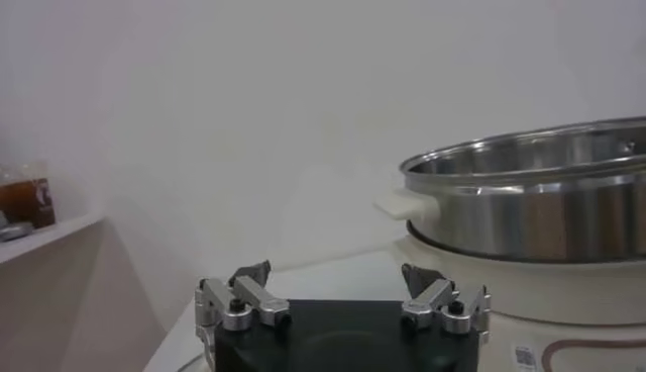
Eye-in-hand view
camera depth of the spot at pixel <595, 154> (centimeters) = 41
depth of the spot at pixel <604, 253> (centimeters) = 25
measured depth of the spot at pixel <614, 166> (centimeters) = 24
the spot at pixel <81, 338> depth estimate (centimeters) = 76
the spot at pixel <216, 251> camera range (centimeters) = 73
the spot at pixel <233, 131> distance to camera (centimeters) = 69
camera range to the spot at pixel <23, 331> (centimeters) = 74
